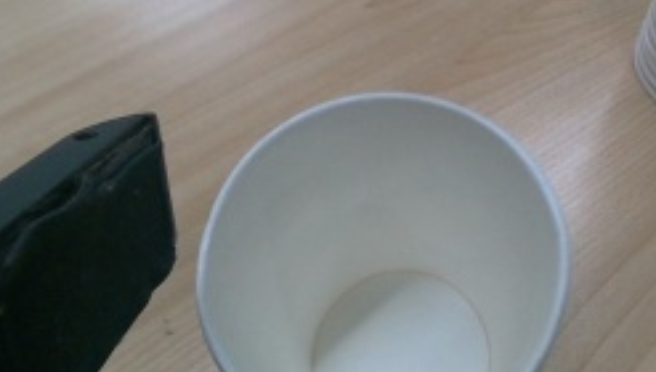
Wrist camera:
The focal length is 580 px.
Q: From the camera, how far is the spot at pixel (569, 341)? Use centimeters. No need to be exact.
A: 17 centimeters
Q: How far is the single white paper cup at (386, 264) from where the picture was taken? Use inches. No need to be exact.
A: 7 inches
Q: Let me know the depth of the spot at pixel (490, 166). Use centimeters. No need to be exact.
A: 13 centimeters
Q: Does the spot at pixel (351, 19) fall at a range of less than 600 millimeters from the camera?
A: yes
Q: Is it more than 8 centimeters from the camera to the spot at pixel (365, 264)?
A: yes
